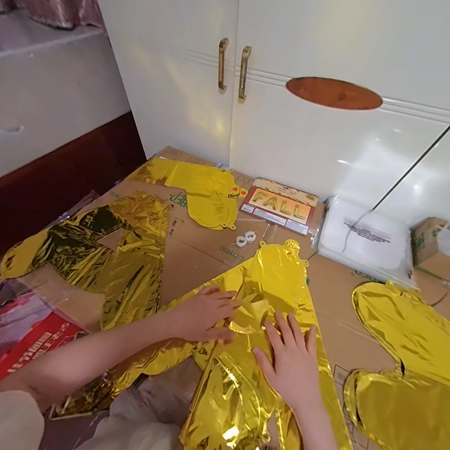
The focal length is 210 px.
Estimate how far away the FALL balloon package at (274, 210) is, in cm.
60.5
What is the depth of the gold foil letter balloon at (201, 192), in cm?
63.0
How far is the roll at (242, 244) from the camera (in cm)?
51.9
